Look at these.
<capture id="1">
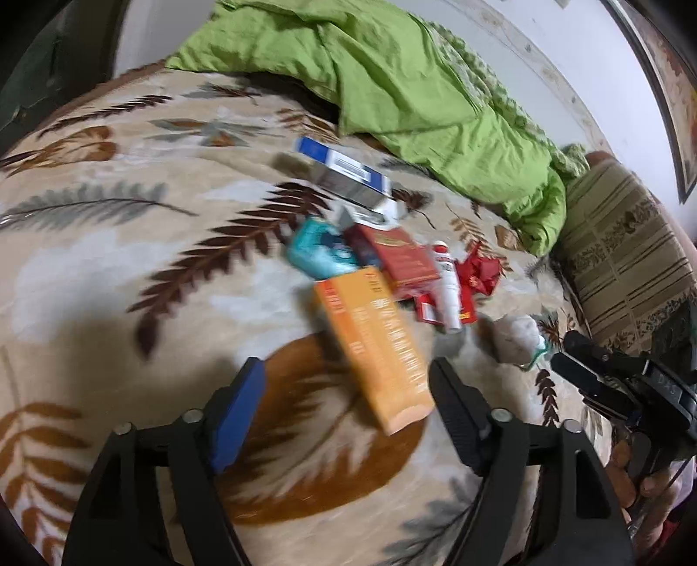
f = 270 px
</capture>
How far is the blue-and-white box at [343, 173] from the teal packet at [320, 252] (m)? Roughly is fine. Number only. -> 0.11
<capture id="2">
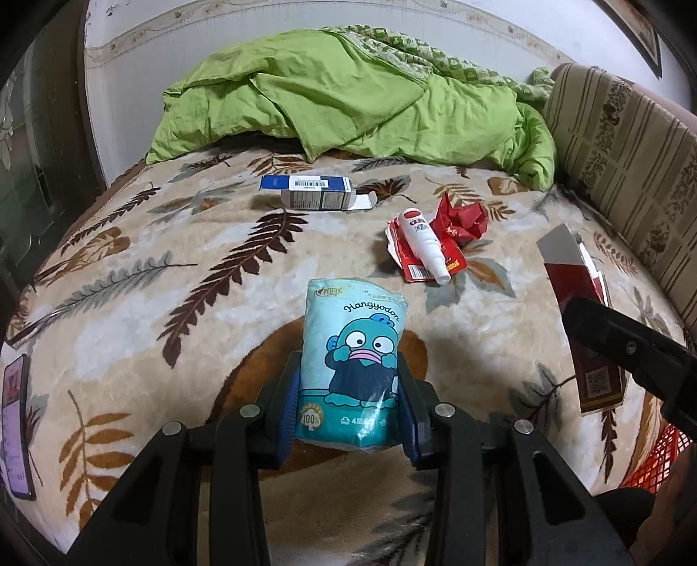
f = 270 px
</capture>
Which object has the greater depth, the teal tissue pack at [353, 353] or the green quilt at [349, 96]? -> green quilt
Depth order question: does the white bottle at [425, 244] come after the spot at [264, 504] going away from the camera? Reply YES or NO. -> YES
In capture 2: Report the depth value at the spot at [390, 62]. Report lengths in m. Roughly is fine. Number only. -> 0.45
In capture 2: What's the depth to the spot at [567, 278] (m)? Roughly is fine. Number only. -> 0.09
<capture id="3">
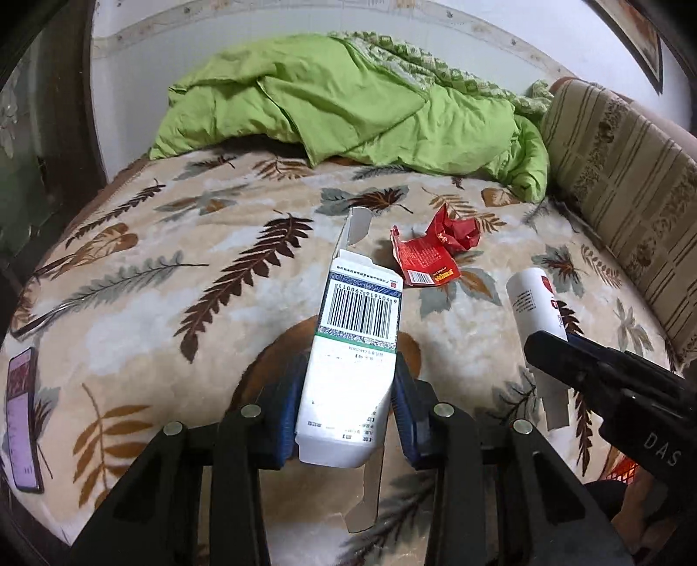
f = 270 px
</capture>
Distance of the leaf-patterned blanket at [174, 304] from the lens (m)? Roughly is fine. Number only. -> 0.22
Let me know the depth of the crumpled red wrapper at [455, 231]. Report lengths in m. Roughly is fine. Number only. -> 0.31
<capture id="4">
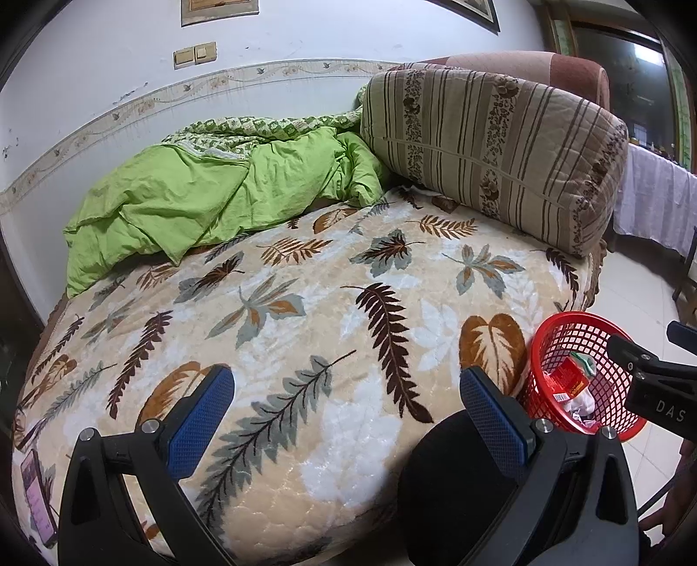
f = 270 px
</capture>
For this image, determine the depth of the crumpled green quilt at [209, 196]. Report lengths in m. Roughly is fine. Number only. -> 0.61
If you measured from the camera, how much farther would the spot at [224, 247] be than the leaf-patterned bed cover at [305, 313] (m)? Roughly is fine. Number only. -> 0.25
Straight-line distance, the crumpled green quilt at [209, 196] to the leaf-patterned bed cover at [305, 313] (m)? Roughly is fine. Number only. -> 0.48
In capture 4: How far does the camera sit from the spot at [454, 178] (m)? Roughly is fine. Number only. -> 0.62
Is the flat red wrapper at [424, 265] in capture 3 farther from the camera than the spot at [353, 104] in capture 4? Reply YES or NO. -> NO
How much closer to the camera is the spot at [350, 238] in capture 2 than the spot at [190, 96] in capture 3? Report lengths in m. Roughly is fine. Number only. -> 0.17
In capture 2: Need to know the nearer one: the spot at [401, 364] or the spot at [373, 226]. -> spot at [401, 364]
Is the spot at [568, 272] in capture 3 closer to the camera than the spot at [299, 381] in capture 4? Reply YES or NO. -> NO
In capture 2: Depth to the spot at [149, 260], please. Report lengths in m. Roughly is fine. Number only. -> 0.25
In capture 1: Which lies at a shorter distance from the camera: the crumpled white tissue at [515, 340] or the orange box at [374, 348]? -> orange box
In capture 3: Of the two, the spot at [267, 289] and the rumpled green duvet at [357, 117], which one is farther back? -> rumpled green duvet at [357, 117]
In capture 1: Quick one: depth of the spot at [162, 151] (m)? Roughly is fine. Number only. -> 0.20
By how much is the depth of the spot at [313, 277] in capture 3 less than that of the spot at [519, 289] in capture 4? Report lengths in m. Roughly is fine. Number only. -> 0.08
